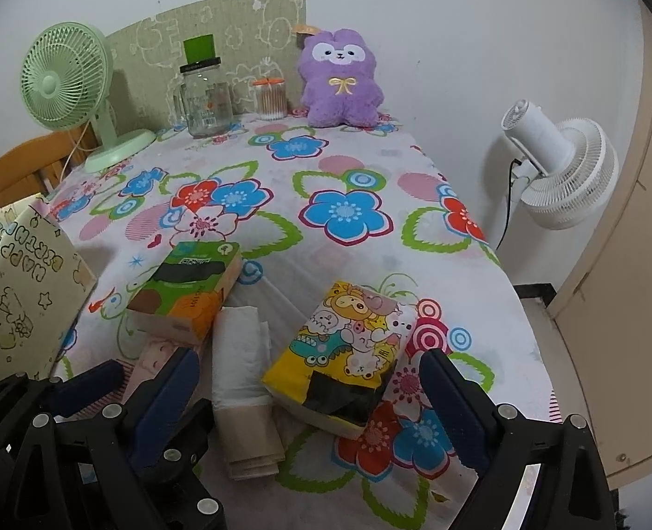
From the camera's point of view, which is nearer: pixel (340, 414) or pixel (316, 271)?
Answer:
pixel (340, 414)
What's the spatial distance between pixel (423, 463) and pixel (299, 259)? [cm] Just the number.
Answer:
15.6
how far away is pixel (299, 259) from the camera in this shot
[cm] Just the number.
Answer:
20.7
